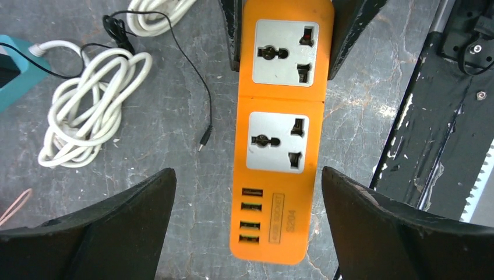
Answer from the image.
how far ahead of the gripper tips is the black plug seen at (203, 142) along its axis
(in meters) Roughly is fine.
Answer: The black plug seen at (203, 142) is 0.12 meters ahead.
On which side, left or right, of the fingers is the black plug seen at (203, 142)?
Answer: The answer is left.
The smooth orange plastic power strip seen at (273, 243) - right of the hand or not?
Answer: Yes
